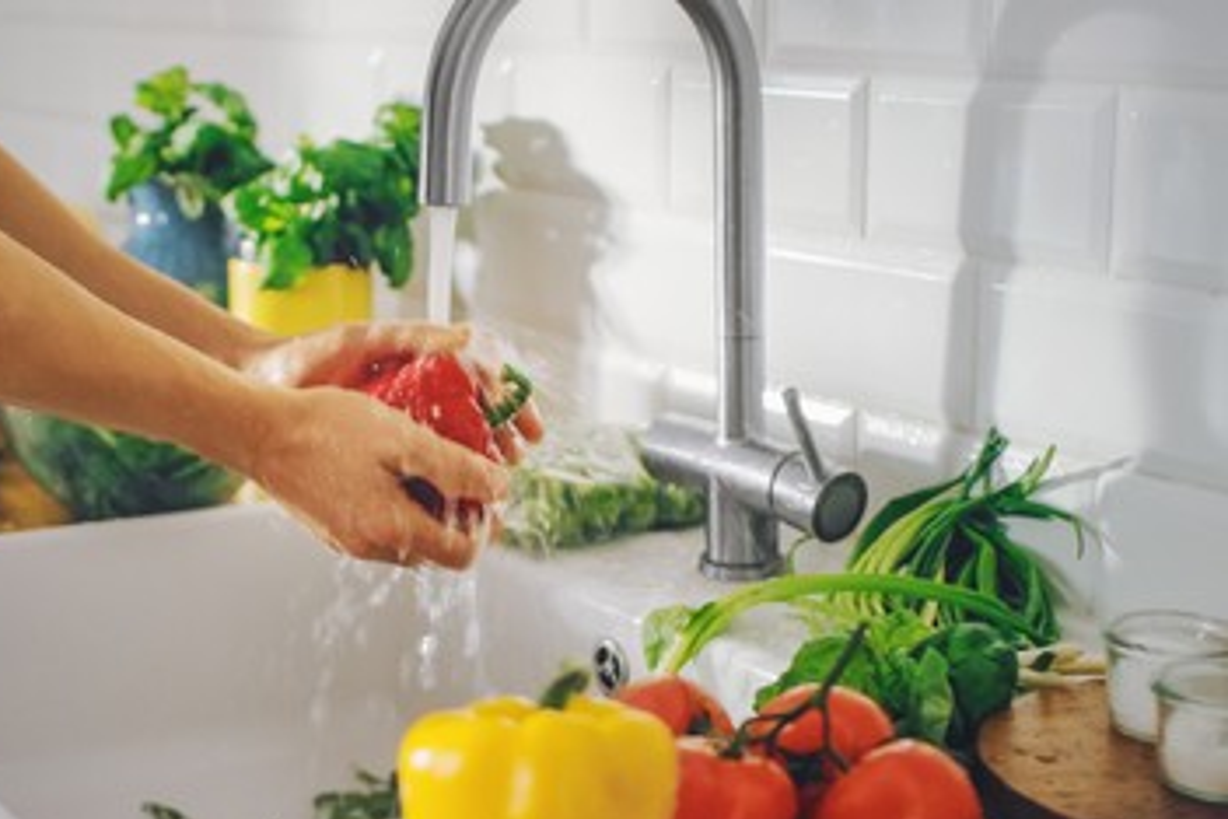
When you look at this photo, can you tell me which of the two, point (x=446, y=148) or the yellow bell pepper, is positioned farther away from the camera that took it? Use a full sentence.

Ranking point (x=446, y=148) and the yellow bell pepper by depth, the farther comes out as point (x=446, y=148).

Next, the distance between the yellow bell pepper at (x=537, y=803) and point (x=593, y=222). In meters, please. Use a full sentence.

The 3D distance between the yellow bell pepper at (x=537, y=803) and point (x=593, y=222) comes to 0.73 metres.

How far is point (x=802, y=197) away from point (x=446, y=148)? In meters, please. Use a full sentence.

The direct distance between point (x=802, y=197) and point (x=446, y=148) works out to 0.21 metres.

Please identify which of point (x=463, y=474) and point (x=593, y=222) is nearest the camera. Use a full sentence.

Comparing point (x=463, y=474) and point (x=593, y=222), the smaller distance from the camera belongs to point (x=463, y=474).

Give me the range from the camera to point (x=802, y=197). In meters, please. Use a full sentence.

Point (x=802, y=197) sits 1.71 metres from the camera.

